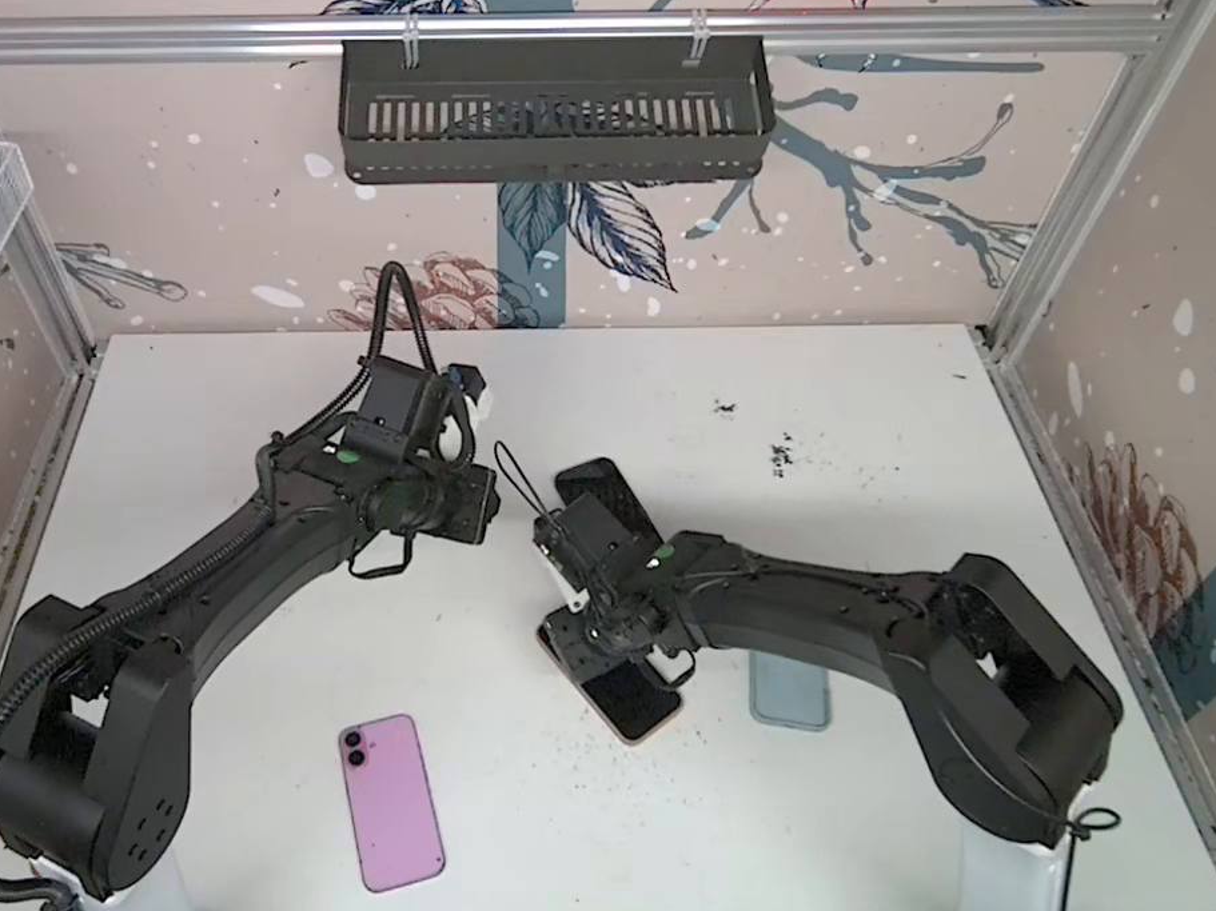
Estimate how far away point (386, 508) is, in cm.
66.8
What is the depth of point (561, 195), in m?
1.128
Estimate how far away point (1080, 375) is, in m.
1.120
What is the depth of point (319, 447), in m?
0.675
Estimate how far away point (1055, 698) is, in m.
0.519
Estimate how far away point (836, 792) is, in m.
0.876
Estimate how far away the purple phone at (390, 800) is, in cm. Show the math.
Physical size ≈ 15.2 cm
Opposite edges: (372, 714), (407, 886)
Size in the image = √((407 − 372)² + (886 − 714)²) = 176 px
Focal length ≈ 970 px
Depth = focal length × physical size / size in the image = 970 × 15.2 / 176 = 83.8 cm
